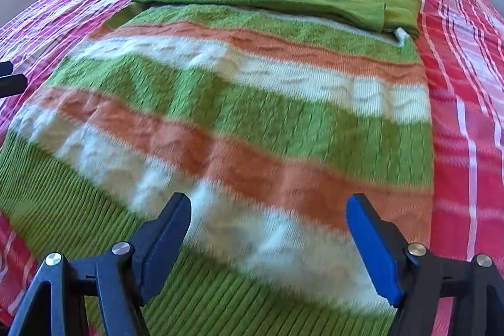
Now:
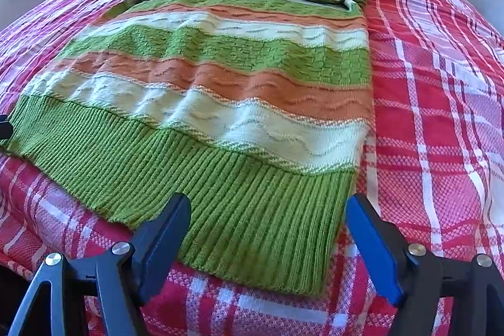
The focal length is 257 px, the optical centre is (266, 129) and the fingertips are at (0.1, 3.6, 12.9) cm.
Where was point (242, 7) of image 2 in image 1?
[272, 35]
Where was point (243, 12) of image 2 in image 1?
[274, 44]
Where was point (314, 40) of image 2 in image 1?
[367, 103]
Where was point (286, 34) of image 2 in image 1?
[333, 92]
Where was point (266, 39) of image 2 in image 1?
[306, 98]
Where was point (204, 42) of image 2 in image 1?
[223, 97]
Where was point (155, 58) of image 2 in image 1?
[158, 115]
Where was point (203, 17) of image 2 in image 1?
[221, 53]
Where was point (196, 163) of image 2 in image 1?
[216, 293]
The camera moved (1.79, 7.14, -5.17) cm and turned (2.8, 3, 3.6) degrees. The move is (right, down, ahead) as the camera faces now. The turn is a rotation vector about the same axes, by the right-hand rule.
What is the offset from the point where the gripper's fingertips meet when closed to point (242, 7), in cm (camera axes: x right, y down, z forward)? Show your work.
Same point in image 1: (272, 35)
Lens distortion: too large to triangulate
Estimated depth ≈ 28.4 cm
Right of the camera ≈ -3.0 cm
Down from the camera ≈ -14.7 cm
Offset = (right, down, depth) − fingertips = (-3.0, -14.7, 28.4) − (0.1, 3.6, 12.9) = (-3.1, -18.3, 15.5) cm
Would the fingertips close on that exact spot? no
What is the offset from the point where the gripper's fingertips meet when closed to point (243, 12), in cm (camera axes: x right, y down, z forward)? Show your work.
Same point in image 1: (274, 44)
Lens distortion: too large to triangulate
Estimated depth ≈ 27.6 cm
Right of the camera ≈ -2.7 cm
Down from the camera ≈ -13.6 cm
Offset = (right, down, depth) − fingertips = (-2.7, -13.6, 27.6) − (0.1, 3.6, 12.9) = (-2.8, -17.2, 14.7) cm
Would the fingertips close on that exact spot? no
